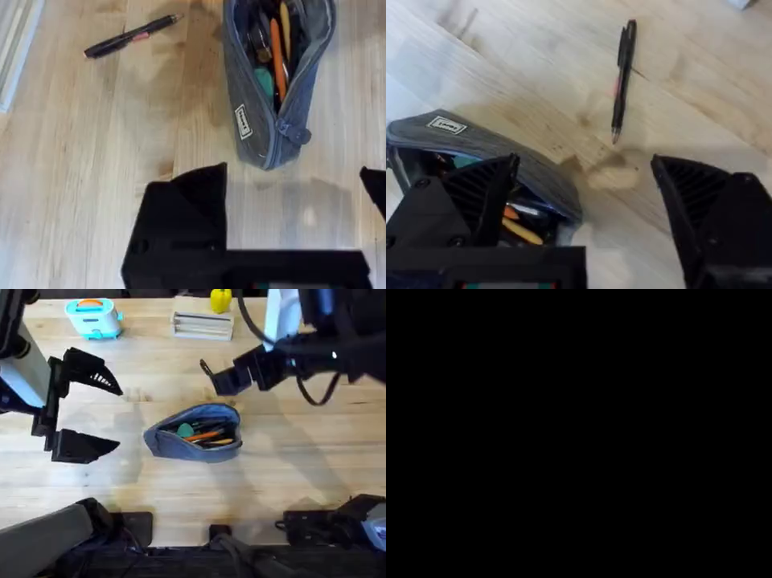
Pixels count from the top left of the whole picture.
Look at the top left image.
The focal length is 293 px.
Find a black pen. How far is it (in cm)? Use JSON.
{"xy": [131, 36], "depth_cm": 40.9}
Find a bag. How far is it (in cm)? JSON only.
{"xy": [275, 80], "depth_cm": 35.5}
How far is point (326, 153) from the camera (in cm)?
36.7
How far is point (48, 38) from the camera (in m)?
0.418
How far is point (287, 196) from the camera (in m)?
0.361
